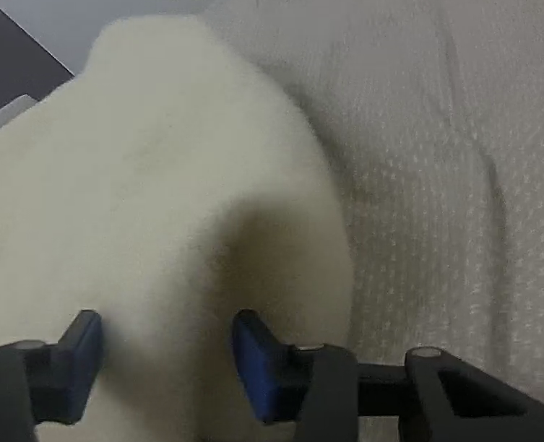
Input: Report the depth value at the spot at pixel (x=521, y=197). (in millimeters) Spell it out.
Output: One hundred eighty-two millimetres
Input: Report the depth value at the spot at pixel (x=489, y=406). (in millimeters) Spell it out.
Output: Eighty-three millimetres
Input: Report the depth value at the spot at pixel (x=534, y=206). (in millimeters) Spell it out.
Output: One hundred seventy-six millimetres
